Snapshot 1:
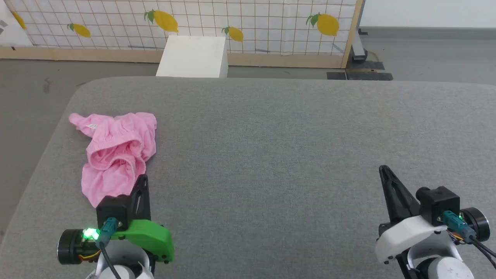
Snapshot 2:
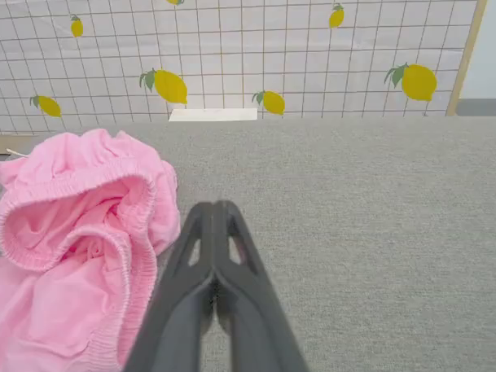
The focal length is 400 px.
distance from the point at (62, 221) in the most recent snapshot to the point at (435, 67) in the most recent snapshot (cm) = 92.6
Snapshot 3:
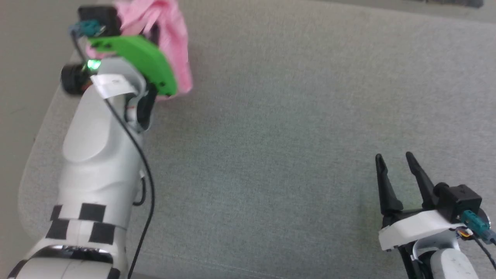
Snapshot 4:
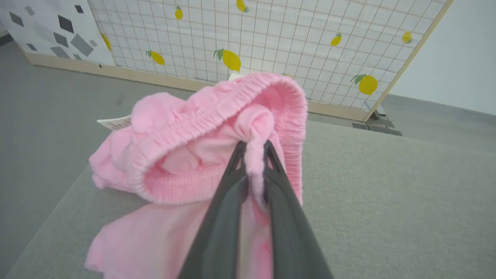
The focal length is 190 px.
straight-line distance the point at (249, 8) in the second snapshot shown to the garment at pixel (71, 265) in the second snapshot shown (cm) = 77.3
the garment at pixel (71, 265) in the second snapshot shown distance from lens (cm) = 24.6
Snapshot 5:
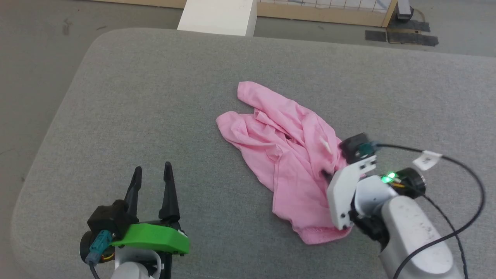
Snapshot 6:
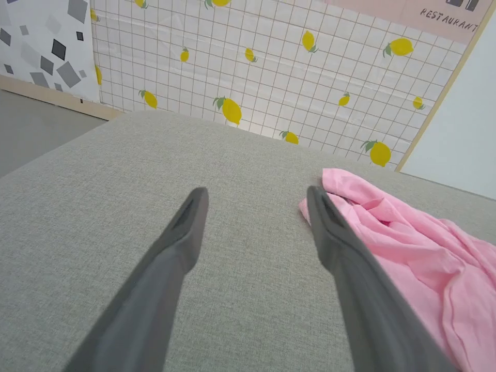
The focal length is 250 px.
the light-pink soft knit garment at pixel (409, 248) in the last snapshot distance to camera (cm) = 24.9
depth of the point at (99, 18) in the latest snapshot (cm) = 86.6
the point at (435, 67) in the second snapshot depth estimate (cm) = 94.6
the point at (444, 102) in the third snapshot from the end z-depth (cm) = 97.9
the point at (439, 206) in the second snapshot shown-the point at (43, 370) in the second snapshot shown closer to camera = point at (43, 370) in the second snapshot shown
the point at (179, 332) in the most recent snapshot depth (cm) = 18.2
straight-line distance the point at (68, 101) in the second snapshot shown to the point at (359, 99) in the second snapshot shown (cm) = 73.5
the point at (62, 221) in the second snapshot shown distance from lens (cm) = 25.1
